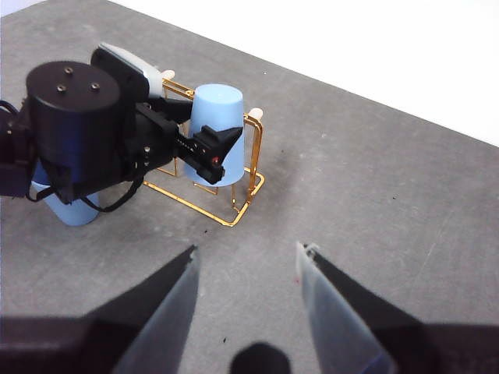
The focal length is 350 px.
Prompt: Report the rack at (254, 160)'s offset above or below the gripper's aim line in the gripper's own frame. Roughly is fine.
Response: Down by 0.08 m.

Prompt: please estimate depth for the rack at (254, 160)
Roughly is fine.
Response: Approx. 0.51 m.

